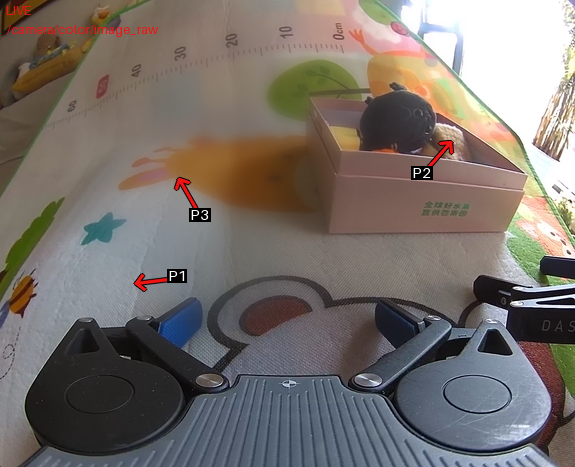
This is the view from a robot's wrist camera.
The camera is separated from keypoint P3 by 0.26 metres.
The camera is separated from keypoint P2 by 0.24 metres.
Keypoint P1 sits 0.16 metres from the camera.
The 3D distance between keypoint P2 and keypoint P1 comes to 0.32 metres.
